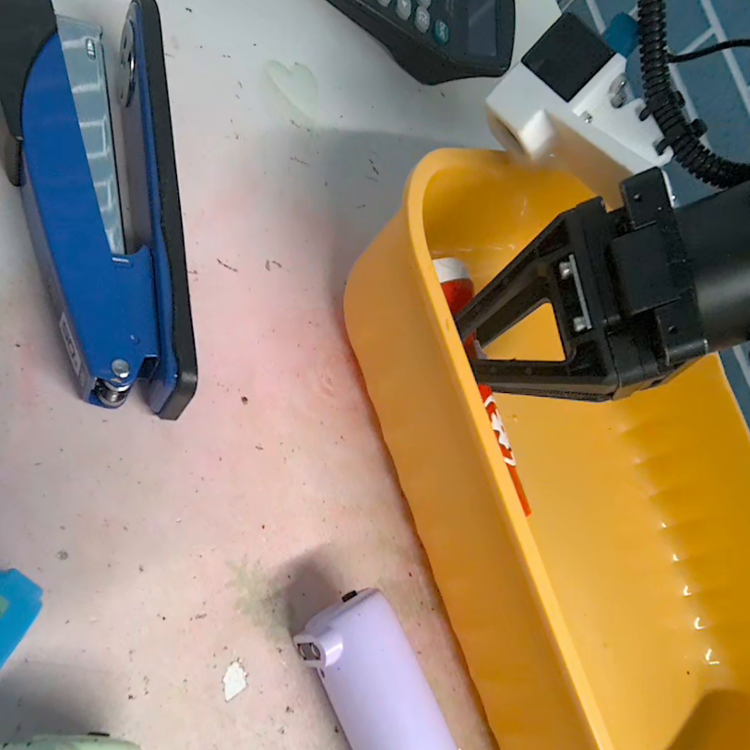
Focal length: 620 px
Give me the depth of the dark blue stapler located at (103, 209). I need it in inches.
8.4 inches
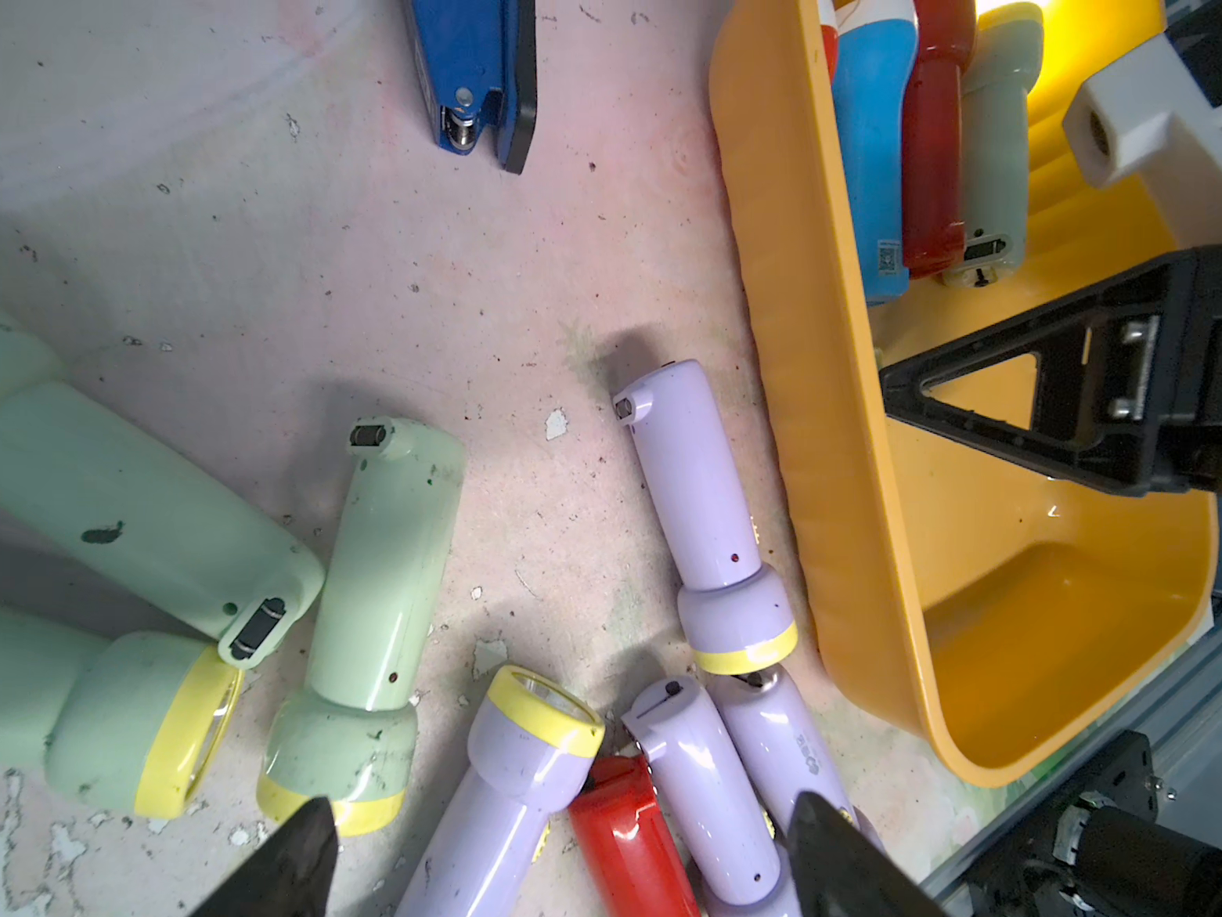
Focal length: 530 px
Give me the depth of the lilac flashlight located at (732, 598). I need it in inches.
8.3 inches
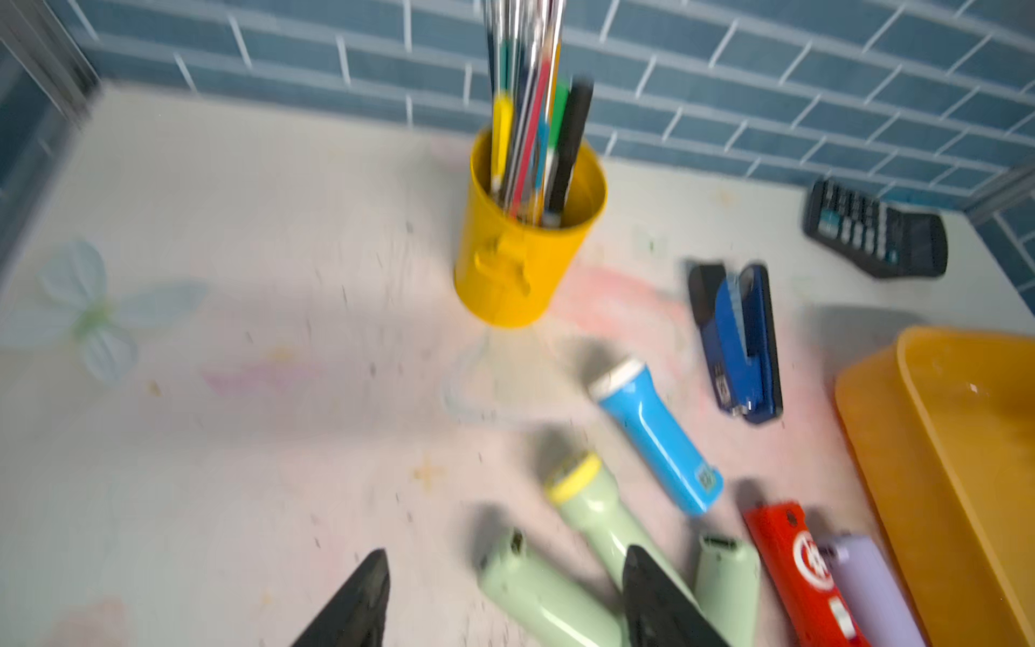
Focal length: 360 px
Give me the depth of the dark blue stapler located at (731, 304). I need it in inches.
13.6 inches
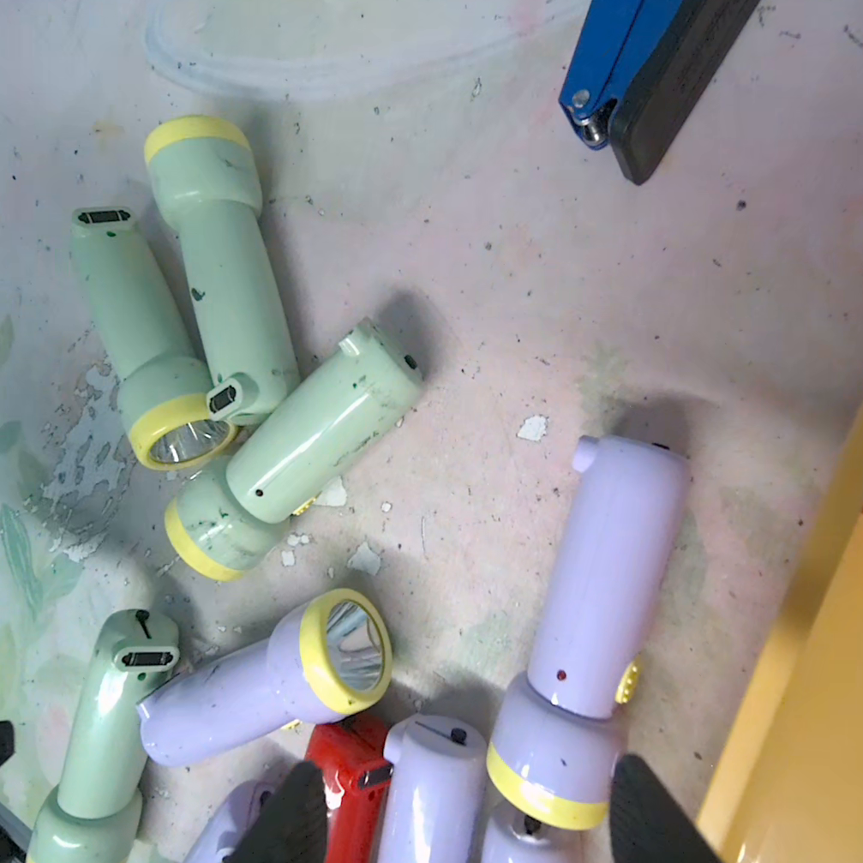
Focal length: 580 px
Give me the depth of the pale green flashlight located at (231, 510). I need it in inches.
9.4 inches
